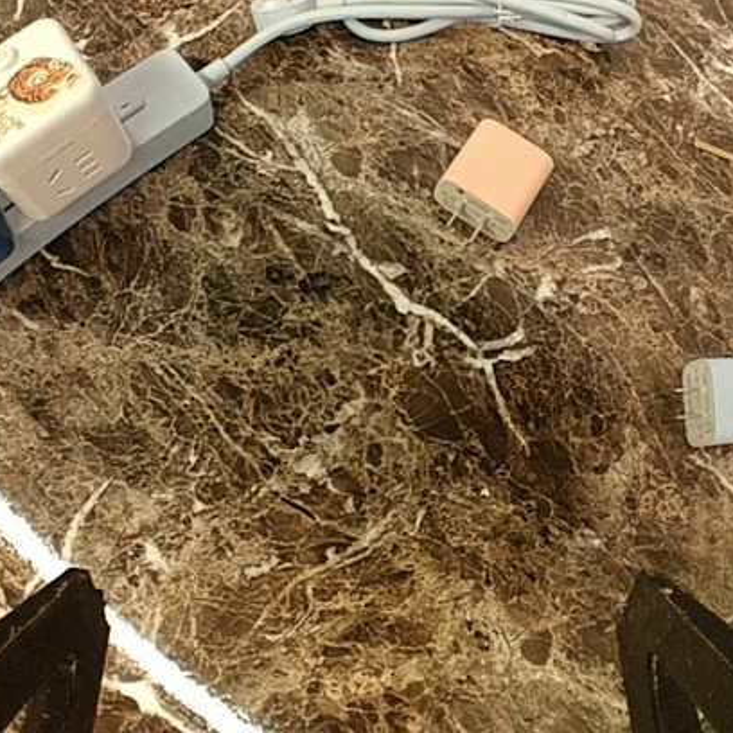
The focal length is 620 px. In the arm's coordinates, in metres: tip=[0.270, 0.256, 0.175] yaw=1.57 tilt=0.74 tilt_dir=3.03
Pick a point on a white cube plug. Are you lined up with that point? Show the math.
White cube plug: pixel (730, 392)
Where the gripper would land, going straight down: (330, 535)
Gap right in the picture: about 0.185 m
Gap up in the picture: about 0.054 m
Picture right, in the arm's axes = (cos(yaw), sin(yaw)) = (cos(1.57), sin(1.57)) = (0.001, 1.000)
Picture up, in the arm's axes = (-sin(yaw), cos(yaw)) = (-1.000, 0.001)
Move = gap right * picture right + gap up * picture up = 0.185 * (0.001, 1.000) + 0.054 * (-1.000, 0.001) = (-0.054, 0.185) m
New position = tip + move = (0.270, 0.256) + (-0.054, 0.185) = (0.216, 0.441) m
Length of the move = sqrt((-0.054)^2 + 0.185^2) = 0.193 m
Lined up (within 0.02 m)? 0.193 >= 0.02, so no
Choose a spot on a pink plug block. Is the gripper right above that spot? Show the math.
Pink plug block: pixel (491, 185)
Where the gripper would land, going straight down: (330, 535)
Gap right in the picture: about 0.071 m
Gap up in the picture: about 0.151 m
Picture right, in the arm's axes = (cos(yaw), sin(yaw)) = (cos(1.57), sin(1.57)) = (0.001, 1.000)
Picture up, in the arm's axes = (-sin(yaw), cos(yaw)) = (-1.000, 0.001)
Move = gap right * picture right + gap up * picture up = 0.071 * (0.001, 1.000) + 0.151 * (-1.000, 0.001) = (-0.151, 0.071) m
New position = tip + move = (0.270, 0.256) + (-0.151, 0.071) = (0.119, 0.327) m
Length of the move = sqrt((-0.151)^2 + 0.071^2) = 0.167 m
Lined up (within 0.02 m)? 0.167 >= 0.02, so no
